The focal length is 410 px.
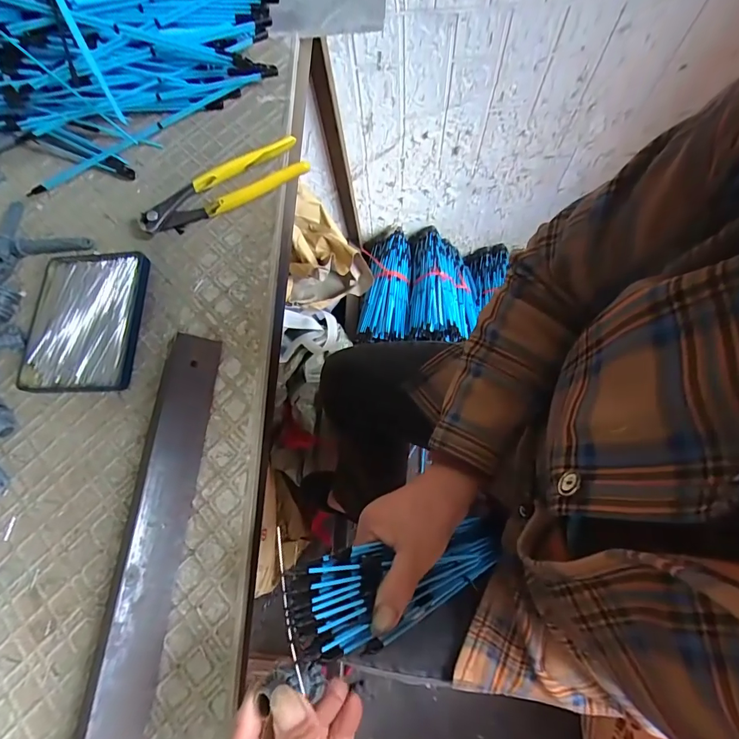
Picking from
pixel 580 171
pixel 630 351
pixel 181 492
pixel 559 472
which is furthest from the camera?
pixel 580 171

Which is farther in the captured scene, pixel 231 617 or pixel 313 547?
pixel 313 547

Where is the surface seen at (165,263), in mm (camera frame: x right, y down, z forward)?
(-190, -99, 386)

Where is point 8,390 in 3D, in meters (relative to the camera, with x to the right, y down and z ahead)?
(-0.313, 0.019, 0.359)

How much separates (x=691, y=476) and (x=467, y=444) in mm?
152

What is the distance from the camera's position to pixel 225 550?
0.304 m

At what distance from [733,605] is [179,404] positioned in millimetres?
332

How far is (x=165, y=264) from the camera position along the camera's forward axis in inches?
15.18

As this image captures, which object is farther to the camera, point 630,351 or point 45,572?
point 45,572

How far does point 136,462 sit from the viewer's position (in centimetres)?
33.1

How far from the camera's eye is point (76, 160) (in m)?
0.430

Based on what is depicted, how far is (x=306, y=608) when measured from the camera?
239mm

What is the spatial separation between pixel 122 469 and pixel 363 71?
0.692m

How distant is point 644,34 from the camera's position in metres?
0.594

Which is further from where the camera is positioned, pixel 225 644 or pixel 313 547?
pixel 313 547

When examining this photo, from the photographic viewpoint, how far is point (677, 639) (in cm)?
18.0

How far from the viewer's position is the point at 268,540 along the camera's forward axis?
3.099 ft

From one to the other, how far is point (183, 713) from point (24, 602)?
5.73 inches

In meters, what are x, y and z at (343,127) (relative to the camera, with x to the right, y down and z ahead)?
(-0.050, -0.468, 0.802)

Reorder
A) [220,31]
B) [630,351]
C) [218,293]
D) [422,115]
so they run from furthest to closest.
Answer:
[422,115] > [220,31] > [218,293] > [630,351]

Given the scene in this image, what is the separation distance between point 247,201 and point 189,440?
0.228 m

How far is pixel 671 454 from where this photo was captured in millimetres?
190

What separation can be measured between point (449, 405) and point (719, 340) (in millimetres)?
196
